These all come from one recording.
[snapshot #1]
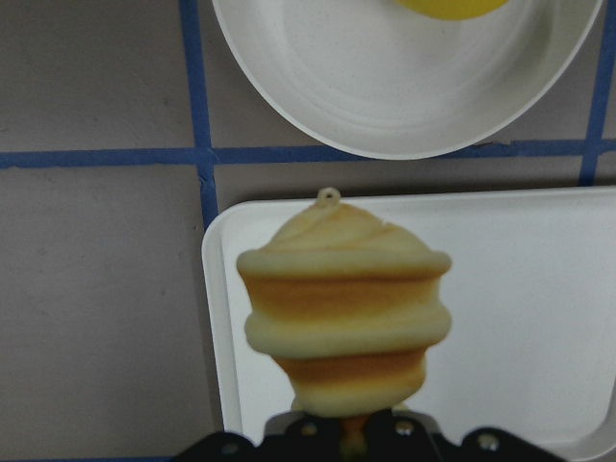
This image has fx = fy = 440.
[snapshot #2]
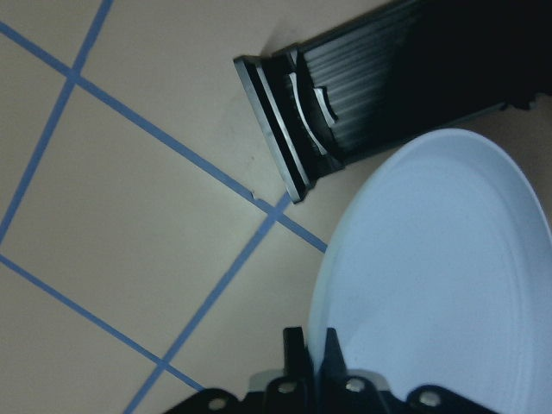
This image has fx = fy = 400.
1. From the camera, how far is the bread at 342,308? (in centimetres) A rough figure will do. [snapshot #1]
10
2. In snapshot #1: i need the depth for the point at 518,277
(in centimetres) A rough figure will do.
30
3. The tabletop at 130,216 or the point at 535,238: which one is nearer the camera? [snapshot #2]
point at 535,238
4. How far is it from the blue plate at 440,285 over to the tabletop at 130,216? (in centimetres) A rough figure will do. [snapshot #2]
32
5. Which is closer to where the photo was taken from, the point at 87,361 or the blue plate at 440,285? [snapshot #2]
blue plate at 440,285
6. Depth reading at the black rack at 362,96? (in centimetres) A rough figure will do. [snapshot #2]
34
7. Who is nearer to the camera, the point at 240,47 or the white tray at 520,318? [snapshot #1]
point at 240,47
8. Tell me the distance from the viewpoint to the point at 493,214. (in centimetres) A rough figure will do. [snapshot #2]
22
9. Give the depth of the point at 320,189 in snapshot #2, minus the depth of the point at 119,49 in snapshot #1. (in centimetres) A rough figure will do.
14
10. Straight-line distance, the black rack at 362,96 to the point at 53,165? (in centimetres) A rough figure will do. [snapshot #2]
32
